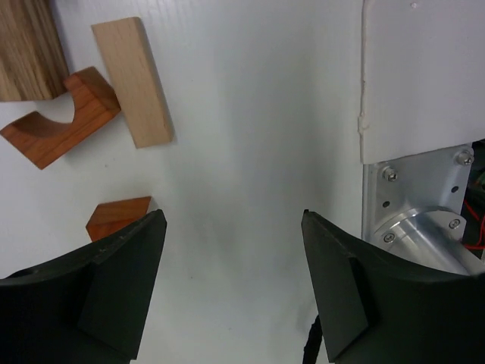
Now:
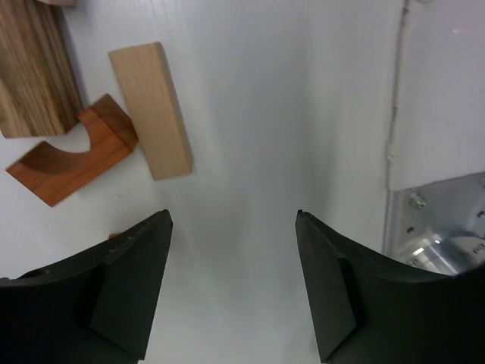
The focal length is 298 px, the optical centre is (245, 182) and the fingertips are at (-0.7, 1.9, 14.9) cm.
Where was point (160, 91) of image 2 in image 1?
[139, 62]
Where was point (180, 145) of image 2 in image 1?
[160, 115]
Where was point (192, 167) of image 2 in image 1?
[172, 136]
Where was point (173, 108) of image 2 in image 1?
[152, 78]
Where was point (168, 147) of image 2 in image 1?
[148, 116]
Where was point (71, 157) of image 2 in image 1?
[60, 125]
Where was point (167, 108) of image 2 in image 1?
[146, 78]
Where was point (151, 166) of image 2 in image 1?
[133, 134]
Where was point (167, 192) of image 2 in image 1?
[151, 162]
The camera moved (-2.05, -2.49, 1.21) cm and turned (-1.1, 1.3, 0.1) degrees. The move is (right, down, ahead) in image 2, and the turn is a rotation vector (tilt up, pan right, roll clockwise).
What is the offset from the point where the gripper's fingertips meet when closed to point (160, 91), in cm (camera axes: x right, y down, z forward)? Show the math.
In image 1: (139, 62)
Lens distortion: small
Corrected for the turn = (139, 62) rotated by (1.1, -1.3, -0.1) degrees = (130, 54)
Shift in y = 54 - 91 = -37 px
Pixels from centre = 54 - 182 = -128 px
Depth = (focal length * move down - pixels from centre * move ahead) / shift = (298 * (-2.49) - (-128) * 1.21) / (-37) = (-742.02 - (-154.88)) / (-37) = -587.14 / (-37) = 15.9 cm
Right of the camera = (x - centre x) * depth / focal length = (160 - 245) * 15.9 / 298 = -4.5 cm
Down from the camera = (y - centre y) * depth / focal length = (91 - 182) * 15.9 / 298 = -4.9 cm
Offset = (right, down, depth) - fingertips = (-4.5, -4.9, 15.9) - (-0.7, 1.9, 14.9) = (-3.8, -6.8, 1.0) cm
Is that point where the fingertips would close? no
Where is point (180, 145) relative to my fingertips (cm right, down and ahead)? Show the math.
In image 1: (160, 115)
Lens distortion: small
Corrected for the turn = (160, 115) rotated by (1.1, -1.3, -0.1) degrees = (152, 109)
Shift in y = 109 - 145 = -36 px
Pixels from centre = 109 - 182 = -73 px
Depth = (focal length * move down - pixels from centre * move ahead) / shift = (298 * (-2.49) - (-73) * 1.21) / (-36) = (-742.02 - (-88.33)) / (-36) = -653.69 / (-36) = 18.2 cm
Right of the camera = (x - centre x) * depth / focal length = (180 - 245) * 18.2 / 298 = -4.0 cm
Down from the camera = (y - centre y) * depth / focal length = (145 - 182) * 18.2 / 298 = -2.3 cm
Offset = (right, down, depth) - fingertips = (-4.0, -2.3, 18.2) - (-0.7, 1.9, 14.9) = (-3.3, -4.2, 3.3) cm
Is that point where the fingertips would close? no
